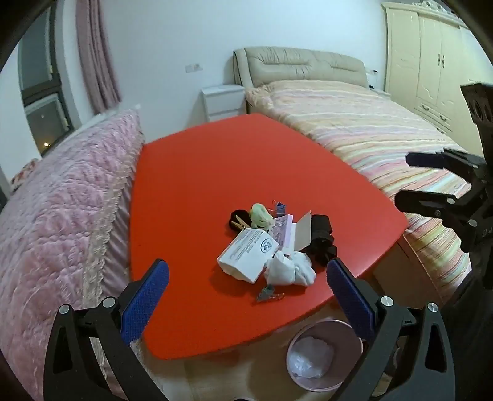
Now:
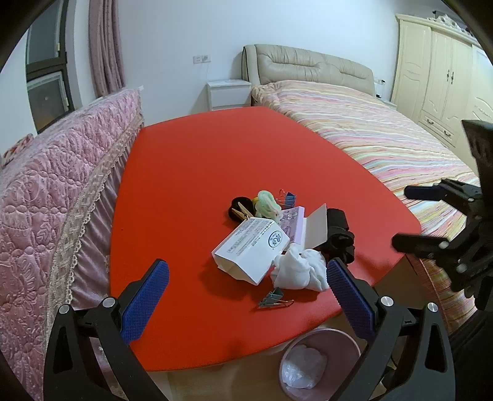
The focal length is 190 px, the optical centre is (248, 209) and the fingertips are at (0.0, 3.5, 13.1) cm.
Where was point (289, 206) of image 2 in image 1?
[280, 214]
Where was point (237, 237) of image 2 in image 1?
[236, 246]
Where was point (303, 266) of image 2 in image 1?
[288, 266]
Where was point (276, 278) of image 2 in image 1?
[268, 277]
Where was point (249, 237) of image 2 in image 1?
[245, 245]
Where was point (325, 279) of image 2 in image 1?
[309, 276]
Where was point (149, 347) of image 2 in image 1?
[164, 340]
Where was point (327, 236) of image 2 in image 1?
[310, 240]
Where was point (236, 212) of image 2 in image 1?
[234, 224]
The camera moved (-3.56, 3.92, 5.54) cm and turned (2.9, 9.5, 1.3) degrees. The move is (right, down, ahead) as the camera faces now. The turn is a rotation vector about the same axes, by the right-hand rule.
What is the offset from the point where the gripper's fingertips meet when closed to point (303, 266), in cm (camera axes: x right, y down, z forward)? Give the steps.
In image 1: (288, 266)
Lens distortion: small
Corrected for the turn = (288, 266) rotated by (-2.9, -9.5, -1.3) degrees = (258, 275)
Parallax in x = 258 - 303 = -45 px
Pixels from centre = 258 - 248 = 10 px
Depth = (focal length · move right - pixels from centre · move ahead) / parallax = (190 · (-3.56) - 10 · 5.54) / (-45) = (-676.4 - 55.4) / (-45) = -731.8 / (-45) = 16.3 cm
Right of the camera ≈ 5.0 cm
Down from the camera ≈ 5.2 cm
Offset = (right, down, depth) - fingertips = (5.0, 5.2, 16.3) - (0.0, 3.5, 13.1) = (5.0, 1.7, 3.2) cm
If I closed now, would that point be between the fingertips? no
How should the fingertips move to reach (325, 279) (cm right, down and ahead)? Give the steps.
In image 1: (309, 276)
Lens distortion: significant, but it mostly cancels in the depth
Corrected for the turn = (309, 276) rotated by (-2.9, -9.5, -1.3) degrees = (278, 283)
Parallax in x = 278 - 325 = -47 px
Pixels from centre = 278 - 248 = 30 px
Depth = (focal length · move right - pixels from centre · move ahead) / parallax = (190 · (-3.56) - 30 · 5.54) / (-47) = (-676.4 - 166.2) / (-47) = -842.6 / (-47) = 17.9 cm
Right of the camera ≈ 8.1 cm
Down from the camera ≈ 7.4 cm
Offset = (right, down, depth) - fingertips = (8.1, 7.4, 17.9) - (0.0, 3.5, 13.1) = (8.1, 3.9, 4.8) cm
If I closed now, would that point be between the fingertips? no
